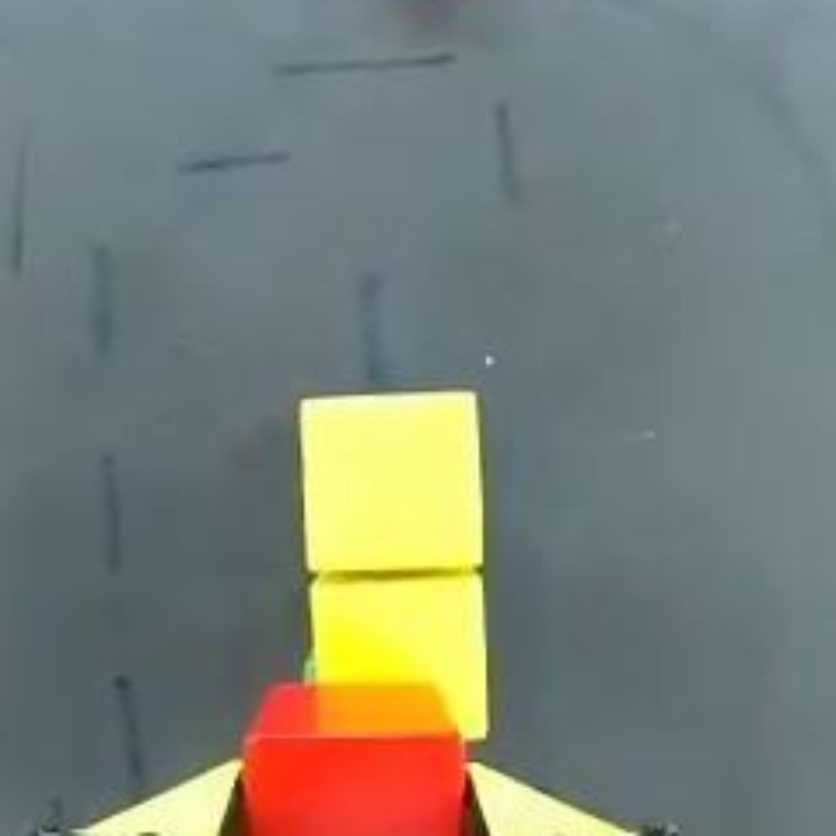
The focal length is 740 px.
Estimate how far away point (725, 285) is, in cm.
20.8
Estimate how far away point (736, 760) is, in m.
0.212
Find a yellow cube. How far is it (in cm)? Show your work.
Position in the image: (393, 463)
Edge pixels: (306, 482), (480, 482)
Size in the image = 480 - 306 = 174 px
Actual size ~ 3.0 cm
Distance from the camera = focal length * actual size / size in the image = 740 * 3.0 / 174 = 12.8 cm
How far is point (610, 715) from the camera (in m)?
0.214
